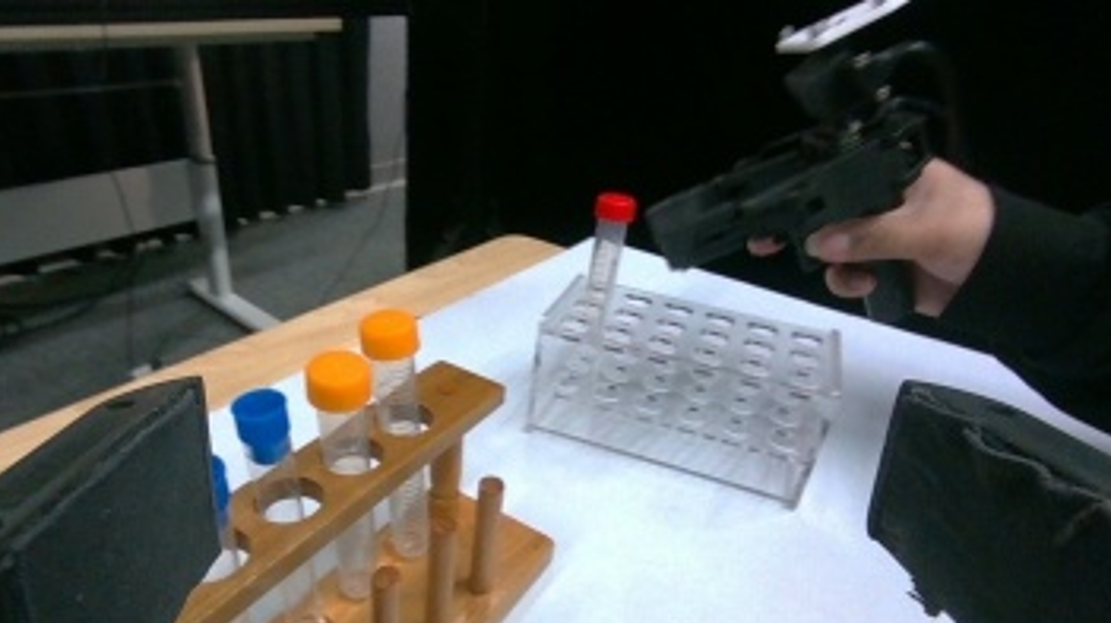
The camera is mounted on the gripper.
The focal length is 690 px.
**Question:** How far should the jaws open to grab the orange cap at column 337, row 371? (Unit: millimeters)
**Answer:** 19 mm

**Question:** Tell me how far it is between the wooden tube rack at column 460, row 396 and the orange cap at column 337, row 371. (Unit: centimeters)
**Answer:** 7.5 cm

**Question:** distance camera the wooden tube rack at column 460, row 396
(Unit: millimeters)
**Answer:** 282 mm

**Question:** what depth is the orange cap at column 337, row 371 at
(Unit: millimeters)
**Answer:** 218 mm

